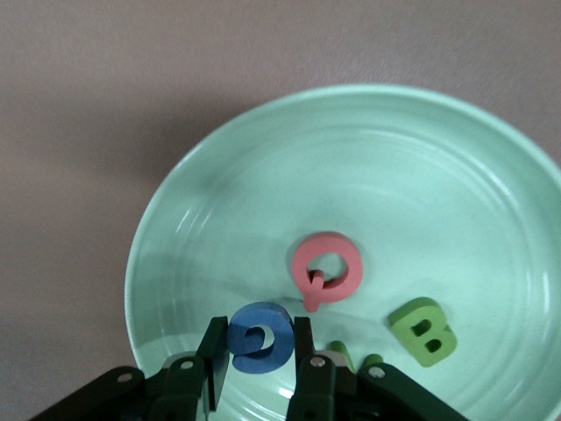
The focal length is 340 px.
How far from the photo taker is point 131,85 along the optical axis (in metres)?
0.15

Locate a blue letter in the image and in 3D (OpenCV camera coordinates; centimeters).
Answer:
[276,347], at (-0.3, 5.9, 14.7)

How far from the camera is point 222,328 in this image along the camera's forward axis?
14.7cm

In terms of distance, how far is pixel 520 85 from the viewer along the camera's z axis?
5.46 inches

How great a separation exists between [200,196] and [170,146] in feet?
0.10

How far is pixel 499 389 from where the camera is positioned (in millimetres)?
162

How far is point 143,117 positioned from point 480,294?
0.576ft

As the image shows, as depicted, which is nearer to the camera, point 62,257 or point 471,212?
point 471,212

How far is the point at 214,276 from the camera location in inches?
6.50

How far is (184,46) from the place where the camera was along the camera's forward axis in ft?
0.47

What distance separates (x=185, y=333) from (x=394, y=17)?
170mm

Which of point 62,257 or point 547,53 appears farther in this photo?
point 62,257

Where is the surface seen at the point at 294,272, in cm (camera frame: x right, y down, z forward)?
(0.5, 2.8, 15.8)

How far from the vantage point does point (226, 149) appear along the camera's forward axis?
13.3cm

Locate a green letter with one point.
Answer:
[338, 349]

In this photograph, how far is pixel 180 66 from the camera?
0.476ft

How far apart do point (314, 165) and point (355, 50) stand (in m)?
0.05

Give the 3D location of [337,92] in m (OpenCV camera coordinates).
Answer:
(0.019, -0.042, 0.119)
